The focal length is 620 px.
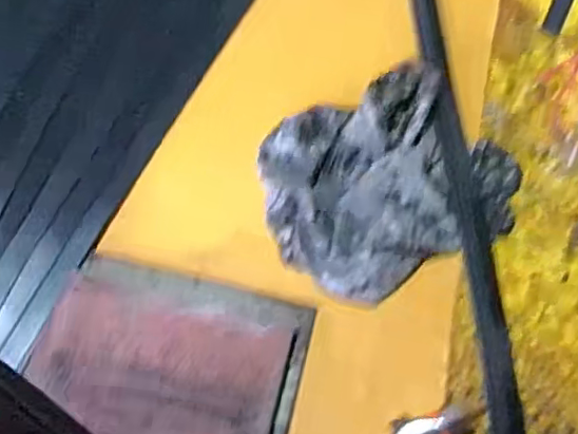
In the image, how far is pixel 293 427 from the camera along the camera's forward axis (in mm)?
685

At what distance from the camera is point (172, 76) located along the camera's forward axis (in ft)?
2.90

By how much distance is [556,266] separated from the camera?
29.82 inches

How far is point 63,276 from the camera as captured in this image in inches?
29.17

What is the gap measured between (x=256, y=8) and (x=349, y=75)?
0.572 ft

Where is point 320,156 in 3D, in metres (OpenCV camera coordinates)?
(0.039, -0.076, 0.788)

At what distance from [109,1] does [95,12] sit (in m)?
0.03

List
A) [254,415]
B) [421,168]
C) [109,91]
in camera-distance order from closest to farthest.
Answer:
[254,415]
[421,168]
[109,91]

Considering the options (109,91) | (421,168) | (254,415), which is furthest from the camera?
(109,91)

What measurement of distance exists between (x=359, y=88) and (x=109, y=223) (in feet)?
1.29

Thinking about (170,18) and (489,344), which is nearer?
(489,344)

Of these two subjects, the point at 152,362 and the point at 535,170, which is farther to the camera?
the point at 535,170

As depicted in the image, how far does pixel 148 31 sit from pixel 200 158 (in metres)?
0.23

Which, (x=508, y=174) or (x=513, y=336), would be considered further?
(x=508, y=174)

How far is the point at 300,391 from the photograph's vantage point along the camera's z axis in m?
0.70

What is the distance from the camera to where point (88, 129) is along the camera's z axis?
823 millimetres

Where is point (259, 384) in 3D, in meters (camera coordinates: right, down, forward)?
(-0.032, 0.183, 0.681)

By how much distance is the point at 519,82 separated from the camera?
2.884 ft

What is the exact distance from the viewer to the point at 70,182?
0.79 m

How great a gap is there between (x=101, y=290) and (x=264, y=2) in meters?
0.49

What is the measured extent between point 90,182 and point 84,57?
0.632 ft

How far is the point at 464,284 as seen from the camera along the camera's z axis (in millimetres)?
739

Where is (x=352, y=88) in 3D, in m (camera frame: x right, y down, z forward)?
(0.091, -0.183, 0.890)
